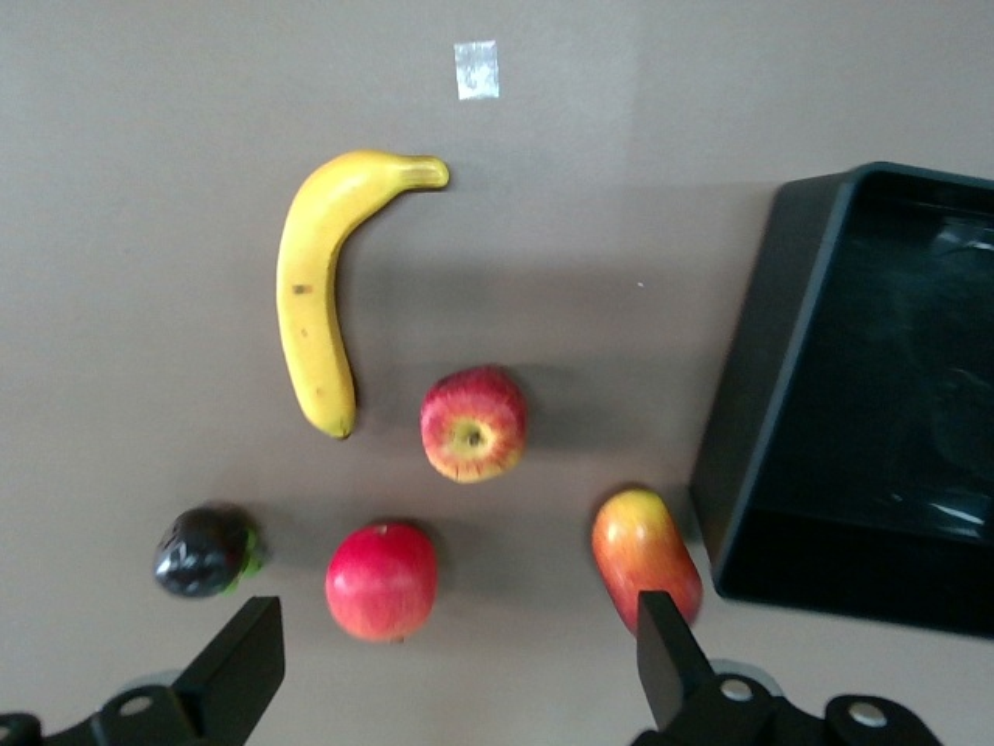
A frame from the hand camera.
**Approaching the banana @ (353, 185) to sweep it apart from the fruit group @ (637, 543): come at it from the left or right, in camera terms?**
right

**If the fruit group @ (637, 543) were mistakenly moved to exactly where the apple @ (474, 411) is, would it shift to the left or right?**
left

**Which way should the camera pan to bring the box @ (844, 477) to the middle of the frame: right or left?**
right

